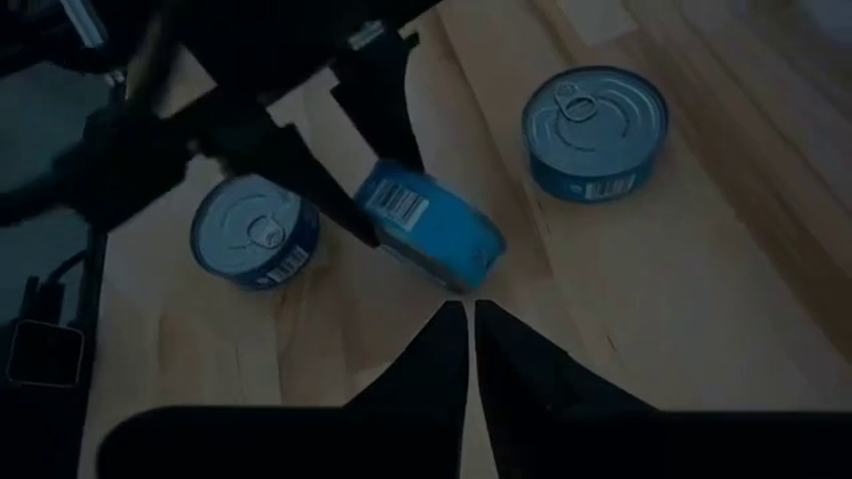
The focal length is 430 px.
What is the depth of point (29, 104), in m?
0.493
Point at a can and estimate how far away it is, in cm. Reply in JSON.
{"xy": [595, 112], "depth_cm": 26.9}
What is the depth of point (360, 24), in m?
0.182
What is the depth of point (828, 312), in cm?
21.9
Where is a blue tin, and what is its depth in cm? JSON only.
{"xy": [439, 234], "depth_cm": 19.0}
